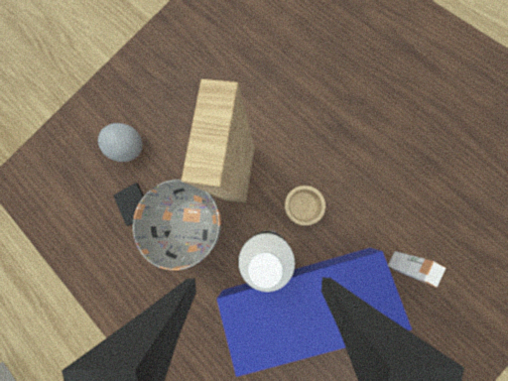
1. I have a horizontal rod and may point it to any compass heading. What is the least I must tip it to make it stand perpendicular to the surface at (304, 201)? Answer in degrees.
90°
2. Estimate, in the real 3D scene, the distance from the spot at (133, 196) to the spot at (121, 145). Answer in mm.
80 mm
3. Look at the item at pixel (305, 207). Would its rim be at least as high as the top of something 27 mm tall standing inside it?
No
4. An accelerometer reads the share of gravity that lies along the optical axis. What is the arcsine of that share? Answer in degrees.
81°
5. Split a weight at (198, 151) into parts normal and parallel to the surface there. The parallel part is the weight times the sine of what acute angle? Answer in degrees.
0°
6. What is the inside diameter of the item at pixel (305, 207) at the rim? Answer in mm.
46 mm
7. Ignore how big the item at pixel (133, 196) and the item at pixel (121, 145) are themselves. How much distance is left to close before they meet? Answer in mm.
34 mm
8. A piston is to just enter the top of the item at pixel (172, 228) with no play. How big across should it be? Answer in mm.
111 mm
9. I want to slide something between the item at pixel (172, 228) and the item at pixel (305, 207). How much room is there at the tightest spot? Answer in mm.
89 mm
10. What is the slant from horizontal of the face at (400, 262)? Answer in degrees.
90°
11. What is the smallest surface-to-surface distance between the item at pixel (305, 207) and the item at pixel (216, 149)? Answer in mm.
58 mm
